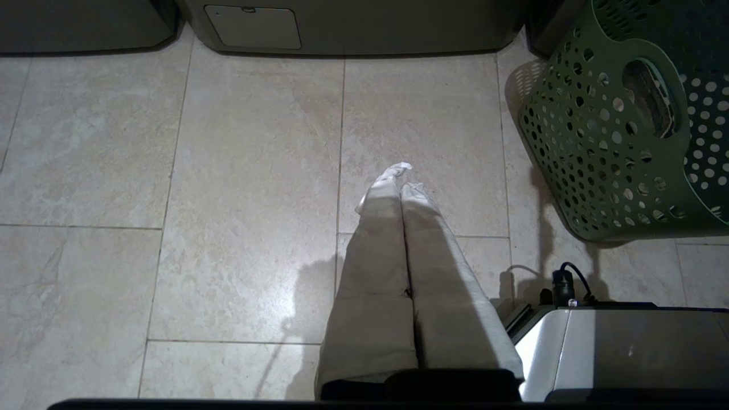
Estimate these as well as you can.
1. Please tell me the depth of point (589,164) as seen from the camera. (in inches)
23.5
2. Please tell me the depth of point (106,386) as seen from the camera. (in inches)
24.4
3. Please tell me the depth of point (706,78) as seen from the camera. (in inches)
24.7
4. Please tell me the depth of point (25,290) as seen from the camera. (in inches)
26.0
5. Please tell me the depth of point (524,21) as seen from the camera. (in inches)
29.4
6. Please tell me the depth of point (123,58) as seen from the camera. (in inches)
30.4
